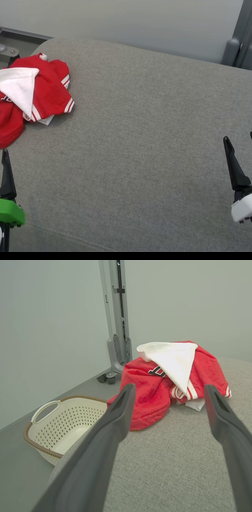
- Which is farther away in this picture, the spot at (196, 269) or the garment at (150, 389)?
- The spot at (196, 269).
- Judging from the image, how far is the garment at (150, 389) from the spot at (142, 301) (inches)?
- Roughly 28.2 inches.
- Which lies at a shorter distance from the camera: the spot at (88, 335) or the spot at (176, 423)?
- The spot at (176, 423).
